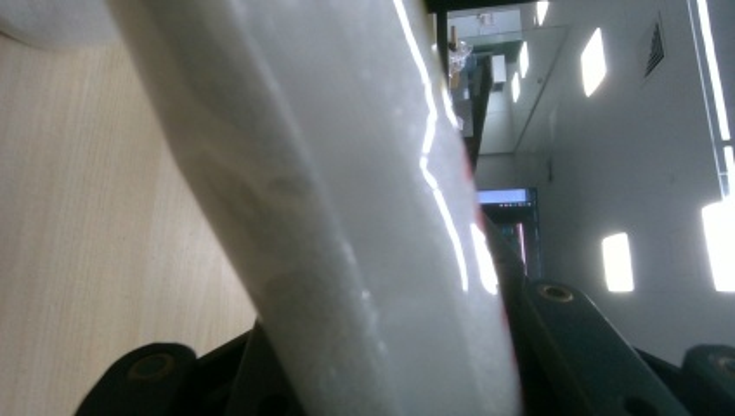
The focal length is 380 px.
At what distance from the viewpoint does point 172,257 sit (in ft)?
0.757

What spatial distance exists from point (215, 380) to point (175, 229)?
0.189 meters

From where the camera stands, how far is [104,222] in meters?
0.185

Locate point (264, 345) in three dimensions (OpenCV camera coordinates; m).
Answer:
(-0.018, 0.025, 0.067)

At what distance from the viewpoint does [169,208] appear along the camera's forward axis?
0.749ft

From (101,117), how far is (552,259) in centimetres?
395.3

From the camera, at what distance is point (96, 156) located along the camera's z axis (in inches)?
7.10

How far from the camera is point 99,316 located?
180 mm

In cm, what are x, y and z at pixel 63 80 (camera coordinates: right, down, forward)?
(-13.4, -5.6, 16.5)

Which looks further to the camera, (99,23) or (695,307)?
(695,307)

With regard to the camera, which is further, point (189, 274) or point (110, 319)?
point (189, 274)

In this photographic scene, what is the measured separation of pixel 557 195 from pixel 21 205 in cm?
390.7

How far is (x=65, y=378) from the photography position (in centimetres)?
16.3

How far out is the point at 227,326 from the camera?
288 mm

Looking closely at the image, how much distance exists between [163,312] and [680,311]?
3333 mm

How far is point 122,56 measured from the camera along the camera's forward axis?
196mm

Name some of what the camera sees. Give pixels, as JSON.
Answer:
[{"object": "white bag", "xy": [347, 215]}]

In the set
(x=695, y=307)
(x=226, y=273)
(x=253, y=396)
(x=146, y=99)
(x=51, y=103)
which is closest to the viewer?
(x=253, y=396)
